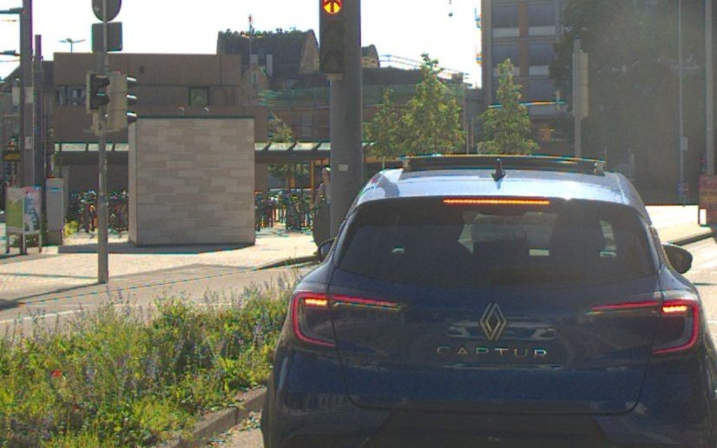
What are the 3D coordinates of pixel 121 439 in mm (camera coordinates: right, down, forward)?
(-1209, 1056, 7307)

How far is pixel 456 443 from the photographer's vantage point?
196 inches

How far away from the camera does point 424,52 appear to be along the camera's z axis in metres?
52.2

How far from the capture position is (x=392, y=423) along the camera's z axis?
16.4 ft

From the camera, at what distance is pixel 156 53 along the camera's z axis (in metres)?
69.8

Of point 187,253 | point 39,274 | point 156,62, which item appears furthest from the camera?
point 156,62

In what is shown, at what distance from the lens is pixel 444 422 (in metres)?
5.03

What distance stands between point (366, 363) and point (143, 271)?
1992 centimetres

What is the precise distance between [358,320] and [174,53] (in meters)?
66.0

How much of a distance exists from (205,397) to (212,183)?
78.9 ft

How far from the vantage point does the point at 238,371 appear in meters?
9.60

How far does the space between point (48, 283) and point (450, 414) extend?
18139mm

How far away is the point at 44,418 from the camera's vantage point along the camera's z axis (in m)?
7.98

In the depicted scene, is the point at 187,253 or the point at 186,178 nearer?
the point at 187,253

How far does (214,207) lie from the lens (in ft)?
107

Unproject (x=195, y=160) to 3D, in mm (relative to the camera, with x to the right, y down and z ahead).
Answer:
(-3737, -1407, 32478)

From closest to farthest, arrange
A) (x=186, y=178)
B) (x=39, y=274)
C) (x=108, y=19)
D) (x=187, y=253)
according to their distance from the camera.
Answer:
(x=108, y=19) → (x=39, y=274) → (x=187, y=253) → (x=186, y=178)

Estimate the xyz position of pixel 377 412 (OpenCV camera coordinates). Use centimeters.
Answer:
(7, 64, 497)

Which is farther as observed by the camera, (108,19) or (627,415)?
(108,19)

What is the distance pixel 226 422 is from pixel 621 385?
13.1 ft

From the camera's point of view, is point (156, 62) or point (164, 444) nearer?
point (164, 444)

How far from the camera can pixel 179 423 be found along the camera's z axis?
813 cm

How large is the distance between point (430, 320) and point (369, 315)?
0.22 meters
